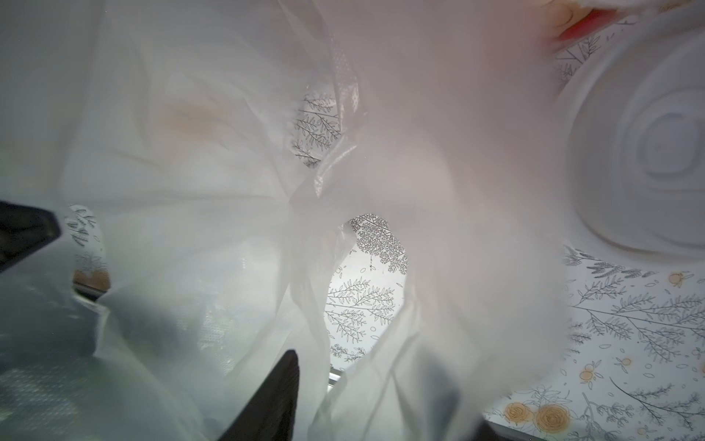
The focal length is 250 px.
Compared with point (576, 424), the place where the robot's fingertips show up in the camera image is higher.
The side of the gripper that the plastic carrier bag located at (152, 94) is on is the left.
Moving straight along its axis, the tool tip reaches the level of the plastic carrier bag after 24.8 centimeters.
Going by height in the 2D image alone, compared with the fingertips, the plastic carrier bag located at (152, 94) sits higher.
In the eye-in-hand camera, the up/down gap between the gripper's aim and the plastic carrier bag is 8.5 centimeters up.
